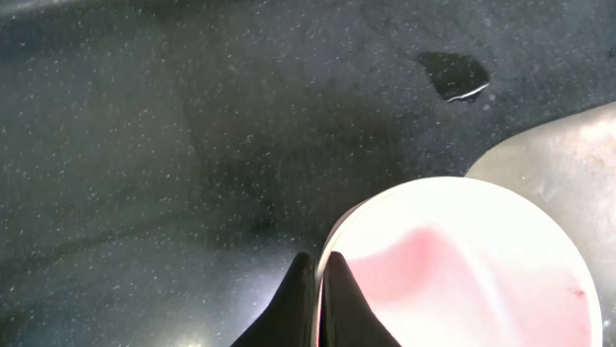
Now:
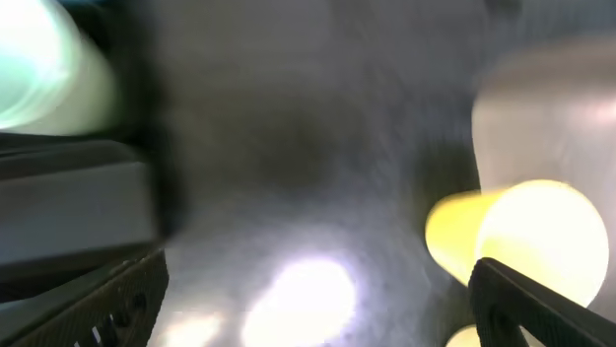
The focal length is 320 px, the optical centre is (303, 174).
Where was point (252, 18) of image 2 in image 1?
[64, 169]
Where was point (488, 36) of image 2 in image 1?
[448, 129]
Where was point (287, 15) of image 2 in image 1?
[125, 153]
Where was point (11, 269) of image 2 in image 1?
out of view
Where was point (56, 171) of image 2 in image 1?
out of view
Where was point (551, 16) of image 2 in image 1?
[530, 82]
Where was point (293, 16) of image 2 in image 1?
[135, 153]
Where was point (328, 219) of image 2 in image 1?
out of view
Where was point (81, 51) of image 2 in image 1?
out of view
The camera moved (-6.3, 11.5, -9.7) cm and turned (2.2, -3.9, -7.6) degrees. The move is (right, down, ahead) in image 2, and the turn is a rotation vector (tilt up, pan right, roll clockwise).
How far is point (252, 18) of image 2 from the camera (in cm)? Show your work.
Same point in image 1: (64, 169)
Lens distortion: small
Without the rotation = (64, 169) rotated by (-2.2, 3.9, 7.6) degrees = (98, 153)
Parallax in x = 98 − 252 = -154 px
Pixels from centre = 98 − 303 = -205 px
Depth = (focal length × move right − pixels from centre × move ahead) ÷ parallax = (320 × (-6.3) − (-205) × (-9.7)) ÷ (-154) = (-2016 − 1988.5) ÷ (-154) = -4004.5 ÷ (-154) = 26.0 cm
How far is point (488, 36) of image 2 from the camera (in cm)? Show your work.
Same point in image 1: (448, 129)
Lens distortion: small
Without the rotation = (448, 129) rotated by (-2.2, 3.9, 7.6) degrees = (479, 162)
Parallax in y = 162 − 36 = 126 px
Pixels from centre = 162 − 174 = -12 px
Depth = (focal length × move down − pixels from centre × move ahead) ÷ parallax = (320 × 11.5 − (-12) × (-9.7)) ÷ 126 = (3680 − 116.4) ÷ 126 = 3563.6 ÷ 126 = 28.3 cm
